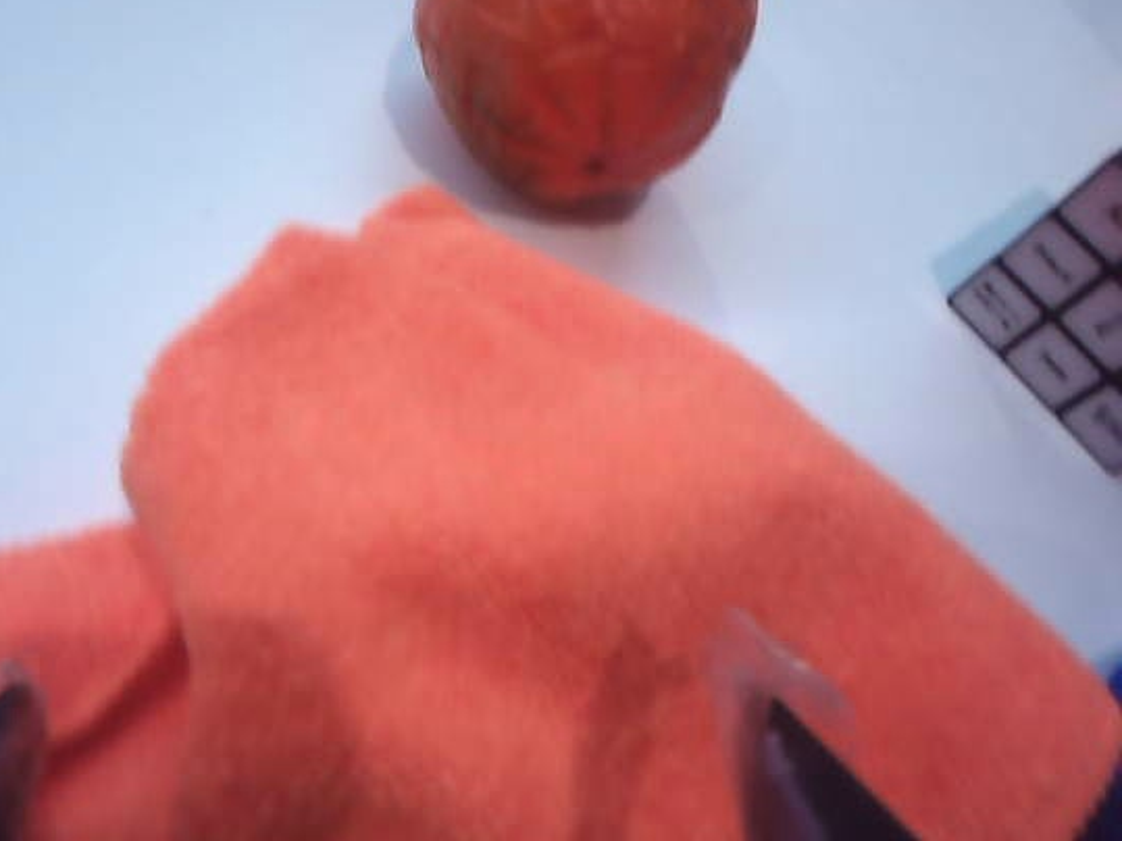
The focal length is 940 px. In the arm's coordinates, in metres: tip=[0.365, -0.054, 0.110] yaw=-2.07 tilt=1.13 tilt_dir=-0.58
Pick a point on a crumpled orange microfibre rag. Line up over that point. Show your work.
Crumpled orange microfibre rag: at (579, 610)
Going straight down, the gripper lands at: (365, 759)
Error right in the picture ≈ 0.027 m
Error up in the picture ≈ 0.020 m
Picture right, in the arm's axes = (cos(yaw), sin(yaw)) = (cos(-2.07), sin(-2.07)) = (-0.479, -0.878)
Picture up, in the arm's axes = (-sin(yaw), cos(yaw)) = (0.878, -0.479)
Move = error right · picture right + error up · picture up = 0.027 · (-0.479, -0.878) + 0.020 · (0.878, -0.479) = (0.005, -0.033) m
New position = tip + move = (0.365, -0.054) + (0.005, -0.033) = (0.370, -0.087) m
Length of the move = √(0.005² + (-0.033)²) = 0.033 m
Already lined up (within 0.02 m)? 0.033 ≥ 0.02, so no
